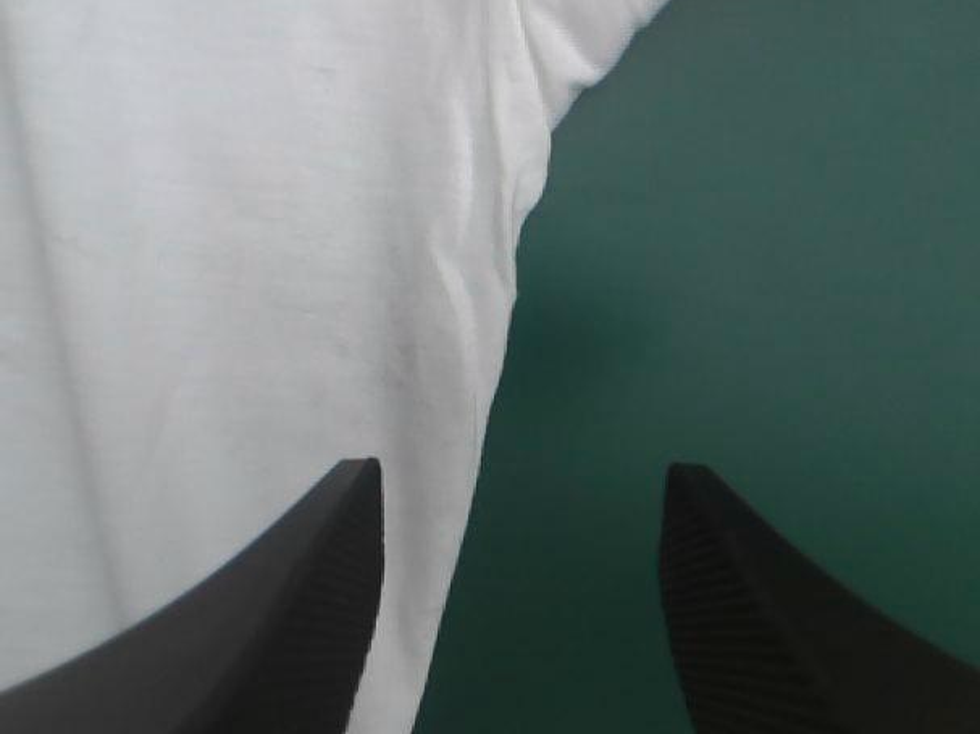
<question>Is the teal-green cover at (x=809, y=202) positioned to the left or right of the gripper in this frame?
Options: left | right</question>
<answer>right</answer>
<question>From the fingertips, how far forward (along the gripper axis) is the teal-green cover at (x=809, y=202)?
Options: 92 mm | 54 mm</question>
<answer>92 mm</answer>
<question>From the fingertips, how would one move along the gripper's axes to arrive at the T-shirt at (x=242, y=202)?
Options: left: 65 mm, then up: 30 mm, then forward: 81 mm | left: 65 mm, then down: 30 mm, then forward: 81 mm | right: 65 mm, then down: 30 mm, then forward: 81 mm | right: 65 mm, then up: 30 mm, then forward: 81 mm</question>
<answer>left: 65 mm, then up: 30 mm, then forward: 81 mm</answer>
